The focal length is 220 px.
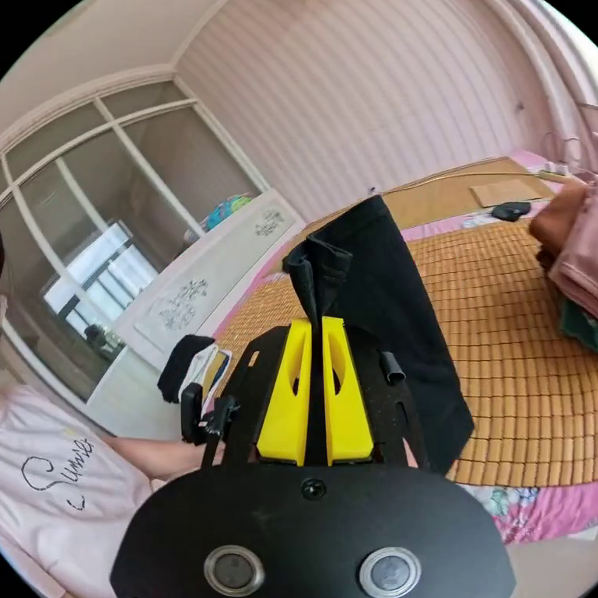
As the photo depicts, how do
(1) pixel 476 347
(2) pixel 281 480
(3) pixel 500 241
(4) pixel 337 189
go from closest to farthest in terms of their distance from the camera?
(2) pixel 281 480 → (1) pixel 476 347 → (3) pixel 500 241 → (4) pixel 337 189

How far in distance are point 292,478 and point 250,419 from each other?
0.087 ft

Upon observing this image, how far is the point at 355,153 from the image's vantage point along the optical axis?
1.302m

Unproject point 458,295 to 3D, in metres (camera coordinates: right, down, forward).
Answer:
(0.397, -0.017, 0.458)

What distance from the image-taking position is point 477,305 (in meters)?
0.403

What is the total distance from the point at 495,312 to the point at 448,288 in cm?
14.9

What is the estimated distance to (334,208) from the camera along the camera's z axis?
1.718 metres

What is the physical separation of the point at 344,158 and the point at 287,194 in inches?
24.43

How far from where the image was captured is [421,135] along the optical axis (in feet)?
3.329

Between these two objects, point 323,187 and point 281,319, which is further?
point 323,187

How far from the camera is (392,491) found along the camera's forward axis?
1.42 inches

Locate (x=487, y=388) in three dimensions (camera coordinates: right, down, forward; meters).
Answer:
(0.332, 0.153, 0.275)

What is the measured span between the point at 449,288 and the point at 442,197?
672mm

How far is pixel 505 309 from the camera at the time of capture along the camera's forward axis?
34.8cm

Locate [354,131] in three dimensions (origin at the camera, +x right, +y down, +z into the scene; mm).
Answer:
(340, -1121, 1187)

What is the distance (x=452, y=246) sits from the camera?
59.4cm

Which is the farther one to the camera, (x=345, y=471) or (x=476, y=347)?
(x=476, y=347)

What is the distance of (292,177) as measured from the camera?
1664mm

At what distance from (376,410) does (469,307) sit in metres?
0.511

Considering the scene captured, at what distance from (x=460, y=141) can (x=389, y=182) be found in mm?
577

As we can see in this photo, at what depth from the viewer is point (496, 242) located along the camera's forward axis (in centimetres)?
48.6

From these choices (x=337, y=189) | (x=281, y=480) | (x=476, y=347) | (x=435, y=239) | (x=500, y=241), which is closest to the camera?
(x=281, y=480)

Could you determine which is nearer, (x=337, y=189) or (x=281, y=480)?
(x=281, y=480)
